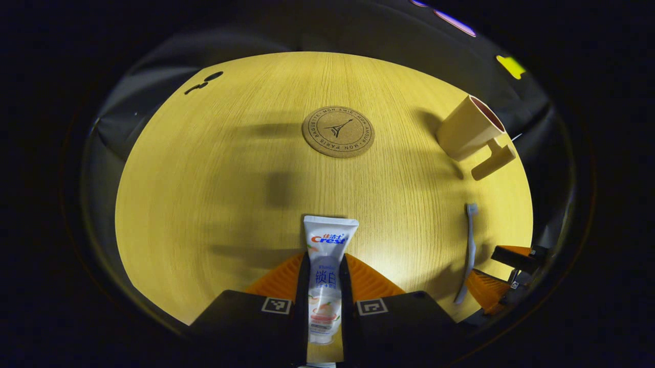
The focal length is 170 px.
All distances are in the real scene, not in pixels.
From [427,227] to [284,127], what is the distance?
0.23 m

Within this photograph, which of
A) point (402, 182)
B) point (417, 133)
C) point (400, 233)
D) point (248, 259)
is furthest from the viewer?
point (417, 133)

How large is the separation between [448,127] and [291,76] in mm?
294

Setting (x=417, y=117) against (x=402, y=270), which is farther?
(x=417, y=117)

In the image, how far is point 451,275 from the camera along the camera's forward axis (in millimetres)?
147

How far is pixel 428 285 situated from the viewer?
14.2 centimetres

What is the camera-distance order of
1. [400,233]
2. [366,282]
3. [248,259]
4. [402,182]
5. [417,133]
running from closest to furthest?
1. [366,282]
2. [248,259]
3. [400,233]
4. [402,182]
5. [417,133]

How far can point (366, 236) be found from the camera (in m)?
0.16

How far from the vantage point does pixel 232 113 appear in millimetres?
203

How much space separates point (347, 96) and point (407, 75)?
24.7 centimetres

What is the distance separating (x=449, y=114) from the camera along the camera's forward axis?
25.2 cm

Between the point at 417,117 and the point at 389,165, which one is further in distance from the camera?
the point at 417,117

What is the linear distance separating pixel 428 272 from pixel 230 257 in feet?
0.75

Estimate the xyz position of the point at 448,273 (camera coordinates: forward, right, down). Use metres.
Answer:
(0.148, 0.164, 0.131)

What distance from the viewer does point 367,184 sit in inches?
7.13

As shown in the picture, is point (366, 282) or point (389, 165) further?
point (389, 165)

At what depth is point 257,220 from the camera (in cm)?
15.6

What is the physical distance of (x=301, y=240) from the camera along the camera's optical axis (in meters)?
0.15

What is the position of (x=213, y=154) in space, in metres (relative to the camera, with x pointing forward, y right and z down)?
(0.176, -0.153, -0.052)

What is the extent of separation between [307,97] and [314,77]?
0.255ft

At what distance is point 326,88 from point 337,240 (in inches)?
10.58

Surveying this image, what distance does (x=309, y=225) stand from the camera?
14.1cm

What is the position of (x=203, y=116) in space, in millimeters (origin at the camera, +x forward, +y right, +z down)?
(198, -216, -143)
